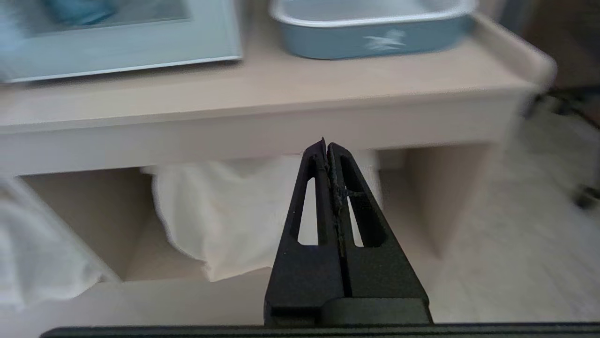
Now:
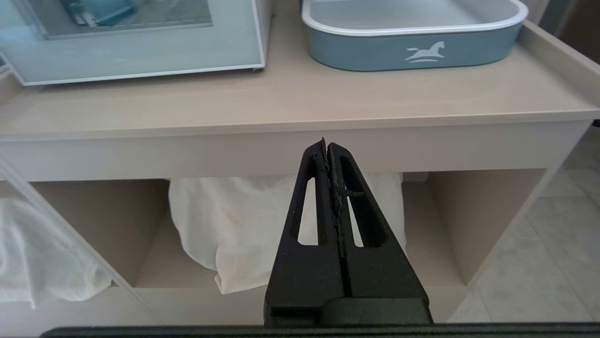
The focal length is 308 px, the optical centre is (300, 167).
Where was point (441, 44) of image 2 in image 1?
[398, 32]
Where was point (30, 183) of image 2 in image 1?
[19, 177]
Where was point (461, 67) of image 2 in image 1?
[418, 53]
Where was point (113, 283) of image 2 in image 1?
[102, 279]
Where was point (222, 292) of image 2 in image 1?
[210, 280]
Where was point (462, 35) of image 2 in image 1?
[416, 24]
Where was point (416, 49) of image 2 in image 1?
[376, 38]
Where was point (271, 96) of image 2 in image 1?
[248, 84]
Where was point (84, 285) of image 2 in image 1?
[73, 282]
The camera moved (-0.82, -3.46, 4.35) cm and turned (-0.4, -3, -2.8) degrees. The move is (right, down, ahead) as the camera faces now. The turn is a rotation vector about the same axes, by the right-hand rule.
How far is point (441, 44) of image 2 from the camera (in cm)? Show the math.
Same point in image 1: (398, 32)
Lens distortion: small
Without the rotation = (398, 32) rotated by (0.4, 3, 2.8) degrees = (423, 32)
Shift in x = 423 − 441 = -18 px
Pixels from centre = 423 − 300 = 123 px
Depth = (focal length × move right − pixels from centre × move ahead) ÷ shift = (308 × (-0.82) − 123 × 4.35) ÷ (-18) = (-252.56 − 535.05) ÷ (-18) = -787.61 ÷ (-18) = 43.8 cm
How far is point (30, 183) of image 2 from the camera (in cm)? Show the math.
Same point in image 1: (19, 177)
Lens distortion: small
Without the rotation = (19, 177) rotated by (0.4, 3, 2.8) degrees = (47, 162)
Shift in y = 162 − 183 = -21 px
Pixels from centre = 162 − 167 = -5 px
Depth = (focal length × move down − pixels from centre × move ahead) ÷ shift = (308 × (-3.46) − (-5) × 4.35) ÷ (-21) = (-1065.68 − (-21.75)) ÷ (-21) = -1043.93 ÷ (-21) = 49.7 cm
